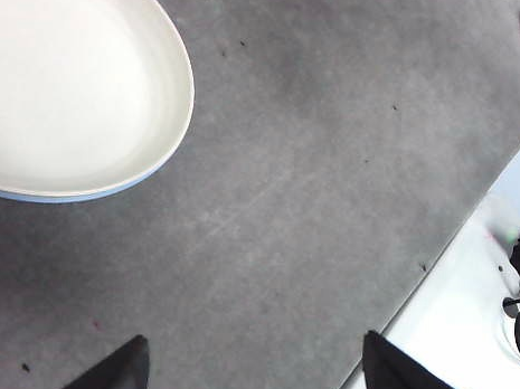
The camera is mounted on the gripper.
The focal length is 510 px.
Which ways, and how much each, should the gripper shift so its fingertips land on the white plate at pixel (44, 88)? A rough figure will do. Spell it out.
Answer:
Left fourteen centimetres, then up four centimetres, then forward twenty-three centimetres
